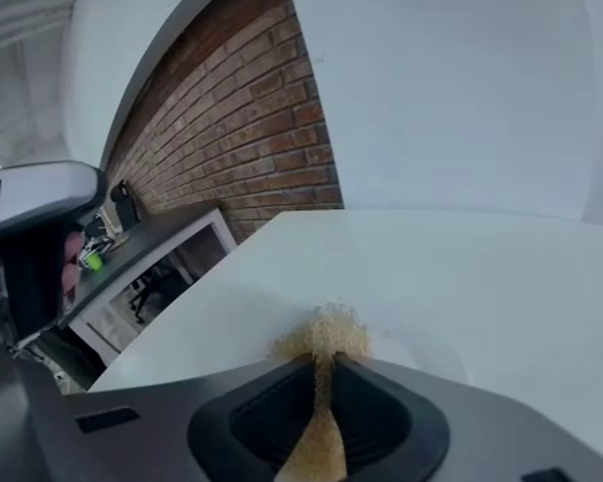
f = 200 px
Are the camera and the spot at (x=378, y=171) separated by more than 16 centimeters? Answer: yes
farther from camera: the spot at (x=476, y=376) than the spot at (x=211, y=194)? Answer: no
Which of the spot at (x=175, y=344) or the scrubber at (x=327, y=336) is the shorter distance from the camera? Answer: the scrubber at (x=327, y=336)
